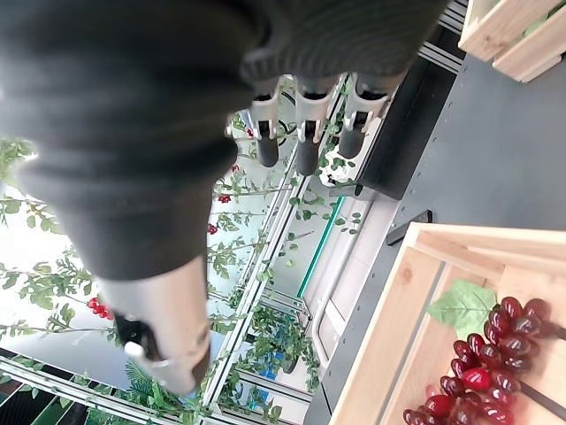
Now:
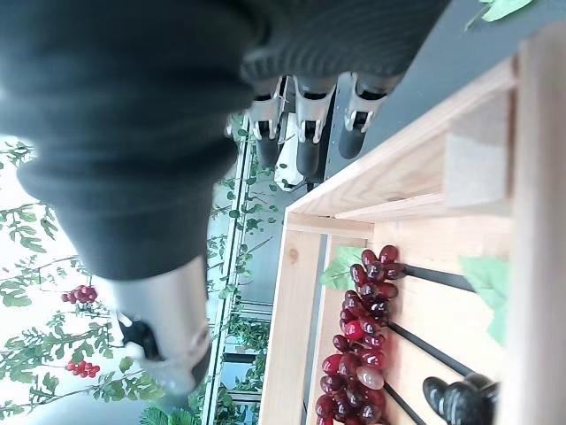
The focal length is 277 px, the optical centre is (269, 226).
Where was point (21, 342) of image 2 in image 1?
[48, 268]
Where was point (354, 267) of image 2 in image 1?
[496, 312]
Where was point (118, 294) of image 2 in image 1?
on the gripper
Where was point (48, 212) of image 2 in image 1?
hidden
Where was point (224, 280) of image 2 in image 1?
[265, 263]
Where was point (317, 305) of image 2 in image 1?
[415, 333]
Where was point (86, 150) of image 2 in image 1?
on the gripper
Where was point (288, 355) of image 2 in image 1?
[374, 376]
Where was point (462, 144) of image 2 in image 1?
out of view
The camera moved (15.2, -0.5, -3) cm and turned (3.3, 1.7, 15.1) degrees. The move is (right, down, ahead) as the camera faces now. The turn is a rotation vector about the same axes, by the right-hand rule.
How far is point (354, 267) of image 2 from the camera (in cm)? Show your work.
Same point in image 1: (496, 312)
Lens distortion: small
Corrected for the turn = (496, 312) rotated by (-3.3, -1.7, -15.1) degrees = (502, 266)
Disparity in x = 502 - 354 = 148 px
Pixels from centre = 502 - 269 = 233 px
Depth = (focal length * move right - pixels from centre * move ahead) / disparity = (277 * 15.2 - 233 * (-3)) / 148 = (4210.4 - (-699)) / 148 = 4909.4 / 148 = 33.2 cm
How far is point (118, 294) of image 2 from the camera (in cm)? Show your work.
Same point in image 1: it moves with the camera, so can't triangulate
Estimated depth ≈ 6.3 cm
